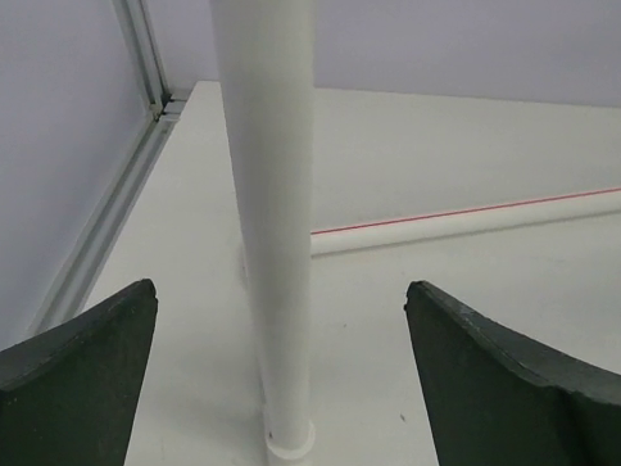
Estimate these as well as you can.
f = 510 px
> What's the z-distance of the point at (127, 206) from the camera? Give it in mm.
approx. 571 millimetres
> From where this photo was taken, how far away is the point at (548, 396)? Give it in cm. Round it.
approx. 7 centimetres
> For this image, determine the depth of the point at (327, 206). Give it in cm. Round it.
approx. 52 centimetres
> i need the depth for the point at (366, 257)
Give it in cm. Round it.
approx. 48 centimetres
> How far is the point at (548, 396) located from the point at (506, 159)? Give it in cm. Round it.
approx. 53 centimetres
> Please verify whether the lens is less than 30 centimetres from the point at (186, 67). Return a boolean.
false
